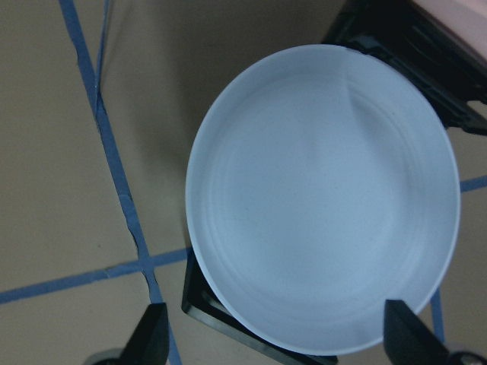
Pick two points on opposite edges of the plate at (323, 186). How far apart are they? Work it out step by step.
Physical span ≈ 18.1 cm
Edges: (209, 284), (435, 112)
Span in pixels = √((435 - 209)² + (284 - 112)²) = 284 px
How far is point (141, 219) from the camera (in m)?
0.277
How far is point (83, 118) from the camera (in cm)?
25.9
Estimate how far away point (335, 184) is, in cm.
26.1
